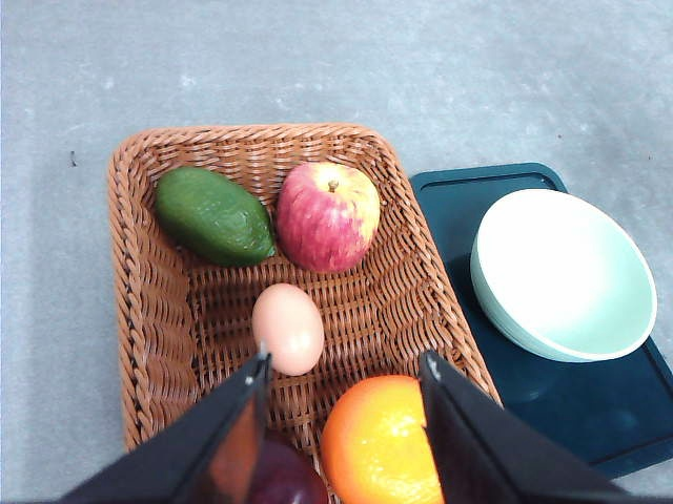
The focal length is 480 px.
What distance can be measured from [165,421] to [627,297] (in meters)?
0.33

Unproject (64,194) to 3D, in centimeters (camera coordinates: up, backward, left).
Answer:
(4.2, -35.4, 21.0)

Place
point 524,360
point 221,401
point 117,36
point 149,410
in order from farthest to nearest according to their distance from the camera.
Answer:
point 117,36, point 524,360, point 149,410, point 221,401

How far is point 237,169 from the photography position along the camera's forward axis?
0.35 m

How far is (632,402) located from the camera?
368mm

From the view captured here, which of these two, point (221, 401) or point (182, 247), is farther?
point (182, 247)

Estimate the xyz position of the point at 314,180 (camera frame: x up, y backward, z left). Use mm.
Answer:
(47, -313, 23)

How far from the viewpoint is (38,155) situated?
0.36m

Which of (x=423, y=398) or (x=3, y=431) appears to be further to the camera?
(x=3, y=431)

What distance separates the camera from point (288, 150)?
0.35 meters

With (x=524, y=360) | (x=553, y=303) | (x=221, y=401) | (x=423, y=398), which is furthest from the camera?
(x=553, y=303)

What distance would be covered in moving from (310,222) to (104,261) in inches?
6.00

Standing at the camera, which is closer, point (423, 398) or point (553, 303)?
point (423, 398)

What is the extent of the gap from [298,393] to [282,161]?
168 millimetres

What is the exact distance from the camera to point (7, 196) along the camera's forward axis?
34.3 cm

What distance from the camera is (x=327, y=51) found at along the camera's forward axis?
50.2cm

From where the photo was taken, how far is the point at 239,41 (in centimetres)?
48.1

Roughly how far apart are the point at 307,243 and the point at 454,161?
21.7 cm

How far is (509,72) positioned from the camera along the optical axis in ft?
1.82

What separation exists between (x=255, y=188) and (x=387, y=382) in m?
0.18

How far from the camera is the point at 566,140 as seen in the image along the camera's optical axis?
51.4cm

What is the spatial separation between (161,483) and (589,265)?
0.39 meters

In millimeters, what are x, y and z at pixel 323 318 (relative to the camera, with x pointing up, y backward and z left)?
(-48, -340, 19)
